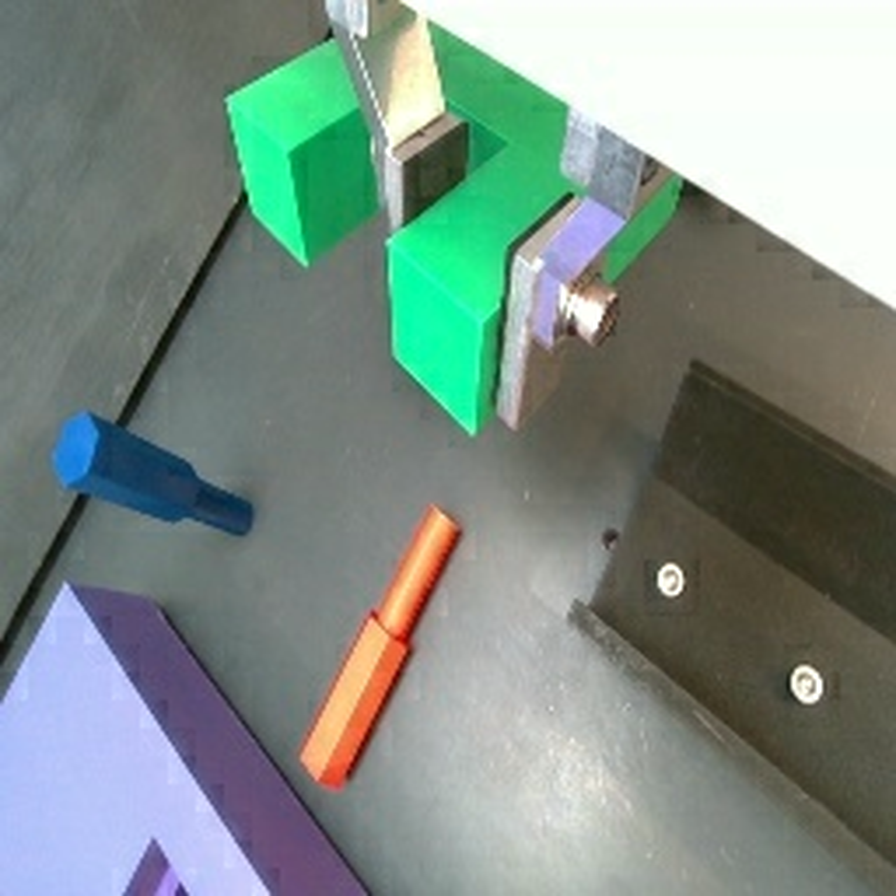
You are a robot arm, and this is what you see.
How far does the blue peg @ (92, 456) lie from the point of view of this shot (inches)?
Maybe 7.9 in.
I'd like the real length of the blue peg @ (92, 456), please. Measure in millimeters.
Approximately 93 mm.
